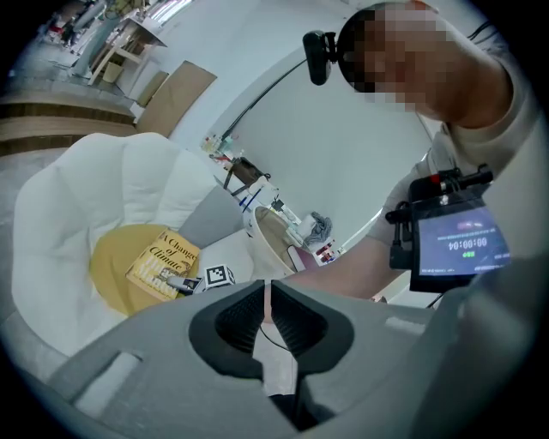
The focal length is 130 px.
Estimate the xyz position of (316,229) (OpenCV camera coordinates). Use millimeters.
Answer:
(424, 113, 1207)

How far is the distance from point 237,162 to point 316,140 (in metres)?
0.81

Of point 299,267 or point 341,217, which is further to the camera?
point 341,217

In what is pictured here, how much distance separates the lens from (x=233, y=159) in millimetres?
1181

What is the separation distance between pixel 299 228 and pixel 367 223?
2.600 ft

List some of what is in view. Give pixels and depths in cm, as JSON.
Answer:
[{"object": "book", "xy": [162, 263], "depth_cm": 33.9}]

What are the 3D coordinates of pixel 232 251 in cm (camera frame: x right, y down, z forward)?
(-18.4, 15.7, 57.3)

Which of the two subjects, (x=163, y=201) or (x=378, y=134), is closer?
(x=163, y=201)

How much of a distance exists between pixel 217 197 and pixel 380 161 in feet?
5.15

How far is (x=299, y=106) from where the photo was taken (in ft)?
3.48

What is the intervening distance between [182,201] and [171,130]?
1154mm

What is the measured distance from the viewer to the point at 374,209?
1.22 metres

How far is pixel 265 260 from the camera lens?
0.58 m

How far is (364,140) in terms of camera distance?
3.446 ft

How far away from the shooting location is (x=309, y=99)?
3.364 ft

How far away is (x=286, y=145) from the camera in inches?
46.39

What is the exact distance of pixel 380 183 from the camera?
3.731 feet

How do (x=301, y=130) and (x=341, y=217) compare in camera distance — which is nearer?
(x=301, y=130)
